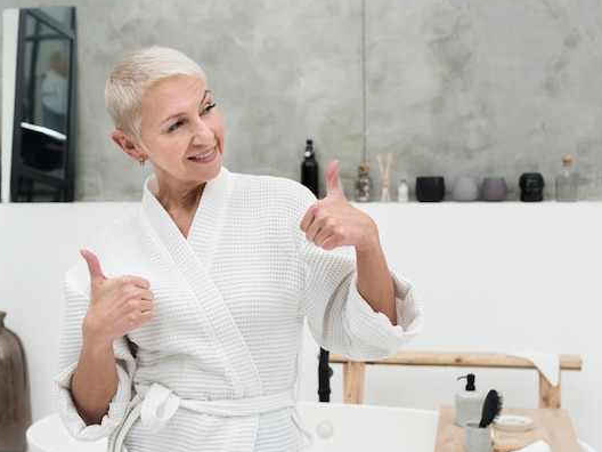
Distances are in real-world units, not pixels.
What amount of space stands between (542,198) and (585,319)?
51 cm

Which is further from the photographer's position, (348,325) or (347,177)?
(347,177)

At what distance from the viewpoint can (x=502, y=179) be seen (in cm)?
377

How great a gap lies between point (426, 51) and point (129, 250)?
2485 mm

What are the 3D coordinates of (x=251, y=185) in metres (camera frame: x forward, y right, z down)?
(1.67, -0.09, -0.07)

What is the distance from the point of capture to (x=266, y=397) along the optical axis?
1592 mm

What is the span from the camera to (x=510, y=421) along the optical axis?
2985 millimetres

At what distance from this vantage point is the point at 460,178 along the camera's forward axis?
3.82m

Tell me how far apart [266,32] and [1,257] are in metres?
1.59

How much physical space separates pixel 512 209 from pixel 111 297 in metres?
2.48

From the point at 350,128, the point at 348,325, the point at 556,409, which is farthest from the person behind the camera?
the point at 350,128

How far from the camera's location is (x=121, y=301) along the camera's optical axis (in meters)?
1.48

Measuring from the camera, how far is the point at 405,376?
12.5 feet

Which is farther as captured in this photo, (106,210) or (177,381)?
(106,210)

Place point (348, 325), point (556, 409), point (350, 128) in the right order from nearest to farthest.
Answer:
point (348, 325) → point (556, 409) → point (350, 128)

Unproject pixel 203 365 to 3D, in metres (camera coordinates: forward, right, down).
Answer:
(1.57, -0.17, 0.24)

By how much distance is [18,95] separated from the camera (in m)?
4.24

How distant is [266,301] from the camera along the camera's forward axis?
155 centimetres

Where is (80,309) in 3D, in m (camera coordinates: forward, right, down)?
(1.63, -0.39, 0.15)

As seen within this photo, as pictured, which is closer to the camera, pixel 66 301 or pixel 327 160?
pixel 66 301

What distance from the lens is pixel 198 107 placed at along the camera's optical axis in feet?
5.17

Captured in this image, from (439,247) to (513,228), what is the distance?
300 mm

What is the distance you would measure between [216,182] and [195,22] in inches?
102
